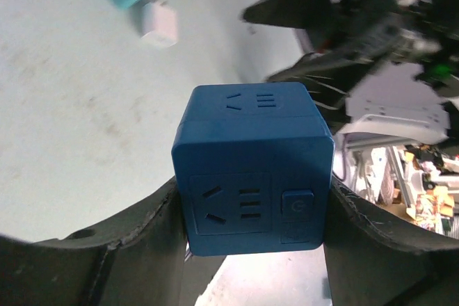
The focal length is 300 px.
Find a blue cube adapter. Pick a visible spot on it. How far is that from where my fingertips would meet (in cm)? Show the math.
Where the fingertips would meet: pixel (257, 175), depth ≈ 14.9 cm
Blue cube adapter: pixel (252, 149), depth ≈ 10.5 cm
Ahead = object depth − fingertip depth = 10.5 − 14.9 = -4.4 cm
Right of the fingertips ≈ -0.1 cm
Down from the fingertips ≈ -1.4 cm
Total distance = √(ahead² + right² + down²) = √((-4.4)² + (-0.1)² + (-1.4)²) = 4.6 cm
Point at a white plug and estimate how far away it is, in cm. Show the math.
Pixel: (160, 22)
Edges: (159, 1), (159, 47)
Apparent size = 47 − 1 = 46 px
Real size ≈ 5.8 cm
Distance = focal length × real size / apparent size = 300 × 5.8 / 46 = 37.8 cm
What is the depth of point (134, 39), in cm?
38.2
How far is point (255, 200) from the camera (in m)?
0.114
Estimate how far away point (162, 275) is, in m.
0.093
